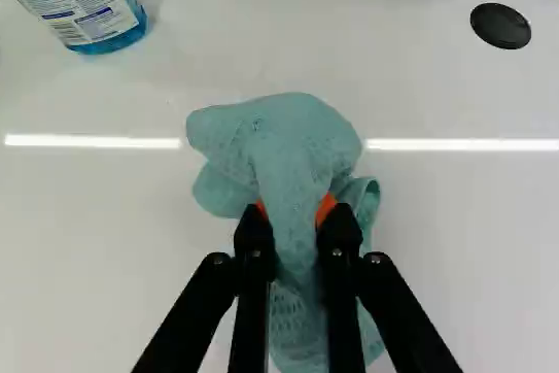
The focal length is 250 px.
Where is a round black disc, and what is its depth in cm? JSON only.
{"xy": [496, 24], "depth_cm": 35.6}
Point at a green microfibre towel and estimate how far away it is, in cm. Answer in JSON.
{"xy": [283, 149], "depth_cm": 12.1}
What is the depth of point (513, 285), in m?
0.24
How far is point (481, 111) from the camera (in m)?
0.31
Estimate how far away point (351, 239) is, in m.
0.11
